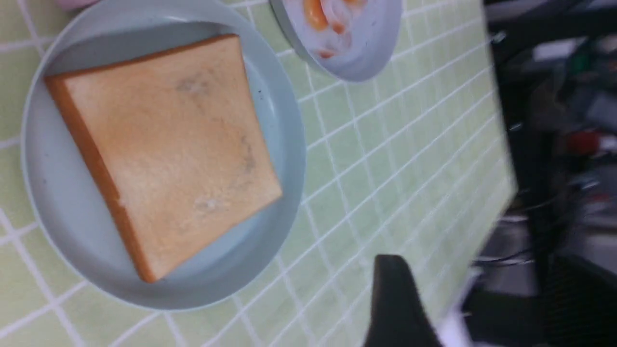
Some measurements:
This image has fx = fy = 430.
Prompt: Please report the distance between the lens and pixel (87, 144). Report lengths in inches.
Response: Approx. 9.0 inches.

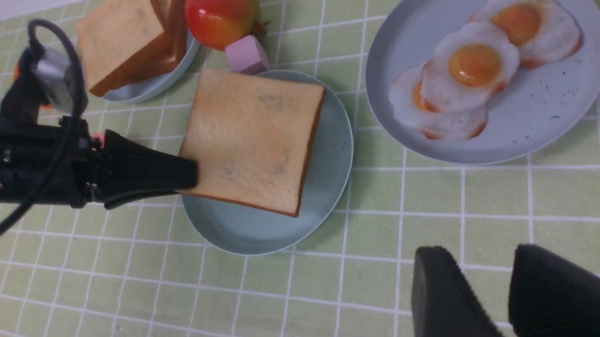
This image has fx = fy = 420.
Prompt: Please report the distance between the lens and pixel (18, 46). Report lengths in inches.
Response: Approx. 27.0 inches.

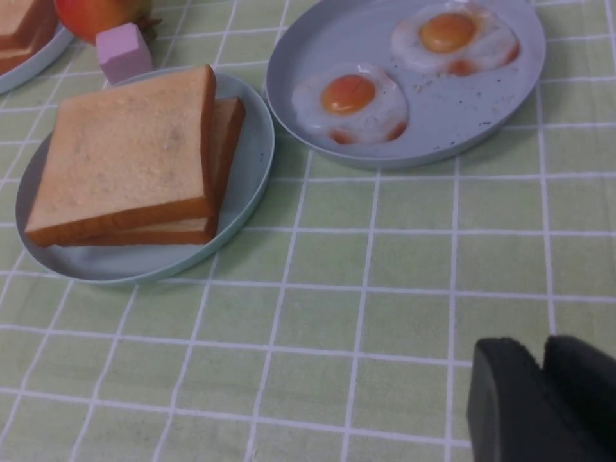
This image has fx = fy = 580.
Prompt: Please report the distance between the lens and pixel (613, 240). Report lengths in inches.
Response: Approx. 12.3 inches.

